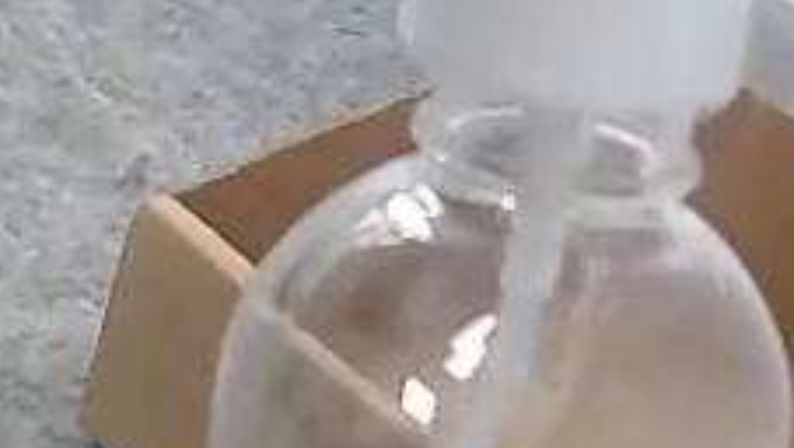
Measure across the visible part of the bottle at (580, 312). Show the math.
Real size ≈ 4.1 cm
Edge pixels: (263, 265), (778, 342)
Size in pixels = sqrt((778 - 263)^2 + (342 - 265)^2) = 521 px
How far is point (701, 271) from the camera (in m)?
0.12
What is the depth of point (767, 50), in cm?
32.2
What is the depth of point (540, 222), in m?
0.11
